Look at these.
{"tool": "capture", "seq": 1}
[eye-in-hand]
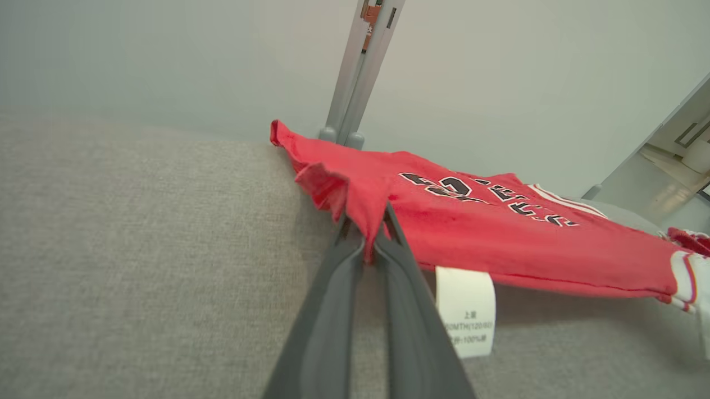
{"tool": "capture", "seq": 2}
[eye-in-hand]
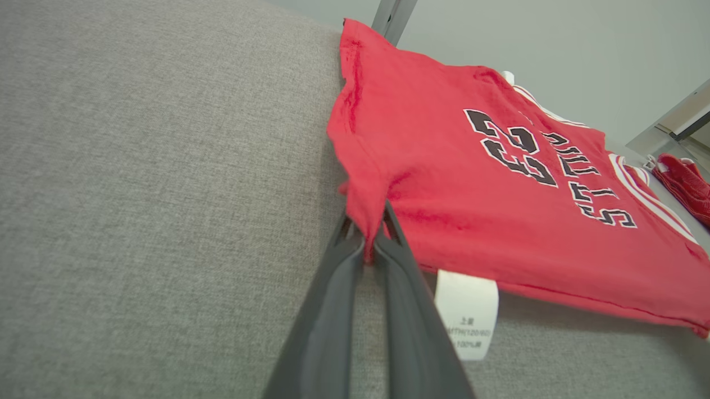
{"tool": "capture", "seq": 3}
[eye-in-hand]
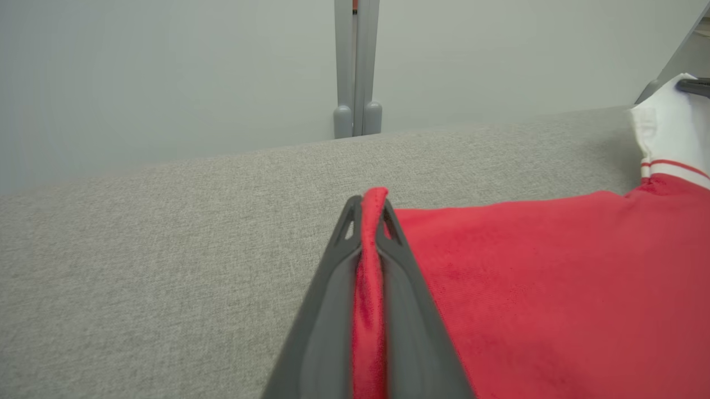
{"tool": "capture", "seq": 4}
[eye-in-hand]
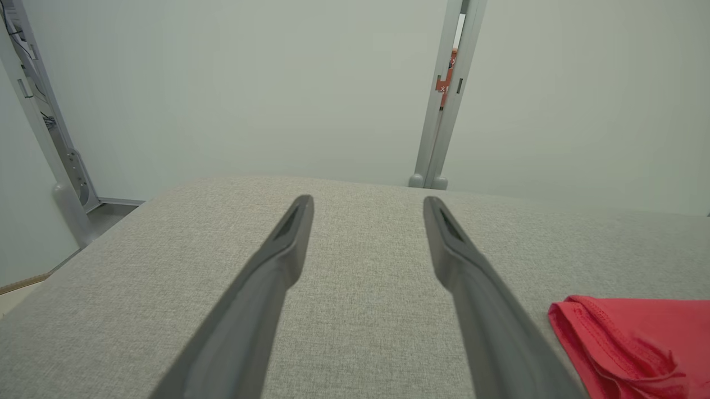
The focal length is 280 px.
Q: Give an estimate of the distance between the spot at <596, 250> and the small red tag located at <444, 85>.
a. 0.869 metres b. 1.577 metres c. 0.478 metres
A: c
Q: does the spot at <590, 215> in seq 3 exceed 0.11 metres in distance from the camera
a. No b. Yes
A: b
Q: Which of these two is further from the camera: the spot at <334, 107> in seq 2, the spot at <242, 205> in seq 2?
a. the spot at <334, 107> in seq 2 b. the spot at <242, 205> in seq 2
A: a
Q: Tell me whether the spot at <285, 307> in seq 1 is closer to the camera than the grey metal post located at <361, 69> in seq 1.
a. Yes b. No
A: a
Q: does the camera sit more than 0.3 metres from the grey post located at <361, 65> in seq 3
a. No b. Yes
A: b
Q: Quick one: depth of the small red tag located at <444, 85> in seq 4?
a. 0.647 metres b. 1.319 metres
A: a
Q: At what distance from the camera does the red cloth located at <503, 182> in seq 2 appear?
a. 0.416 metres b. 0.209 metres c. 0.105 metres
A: b
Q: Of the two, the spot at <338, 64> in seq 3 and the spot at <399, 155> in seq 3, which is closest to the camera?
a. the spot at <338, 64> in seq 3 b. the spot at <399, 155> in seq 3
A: b
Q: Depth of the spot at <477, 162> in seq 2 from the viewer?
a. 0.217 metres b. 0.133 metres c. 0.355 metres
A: a
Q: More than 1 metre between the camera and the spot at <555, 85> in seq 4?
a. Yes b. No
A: b
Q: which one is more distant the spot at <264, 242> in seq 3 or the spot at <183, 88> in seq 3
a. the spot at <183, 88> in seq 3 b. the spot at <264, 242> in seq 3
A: a
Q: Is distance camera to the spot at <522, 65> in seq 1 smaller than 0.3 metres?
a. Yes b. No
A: b
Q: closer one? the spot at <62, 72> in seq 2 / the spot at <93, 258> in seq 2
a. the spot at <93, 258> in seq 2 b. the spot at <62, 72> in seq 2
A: a
